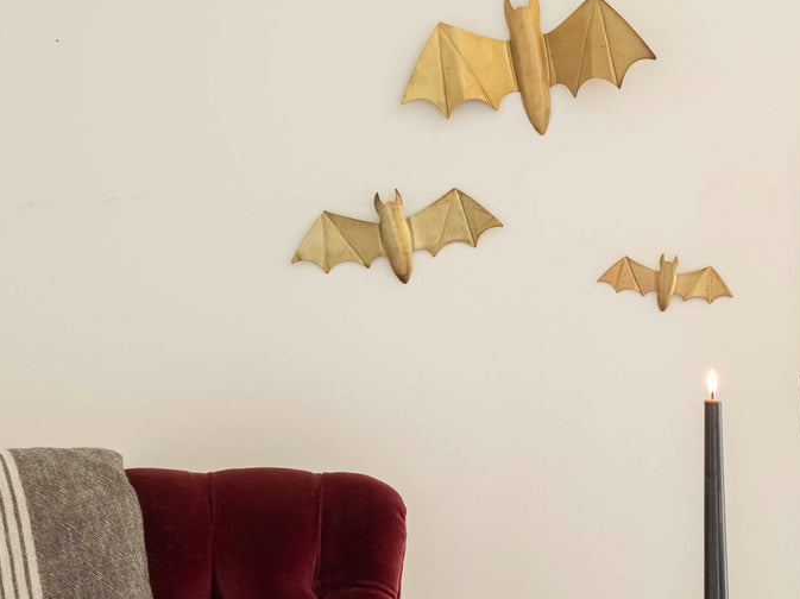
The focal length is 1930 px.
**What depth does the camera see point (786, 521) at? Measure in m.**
2.18 m

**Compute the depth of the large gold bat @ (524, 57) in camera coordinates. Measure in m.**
2.18 m

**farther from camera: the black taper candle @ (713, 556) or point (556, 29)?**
point (556, 29)

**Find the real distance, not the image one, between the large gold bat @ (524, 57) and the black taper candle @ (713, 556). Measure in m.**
0.77 m

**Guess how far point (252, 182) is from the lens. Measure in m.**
2.20 m

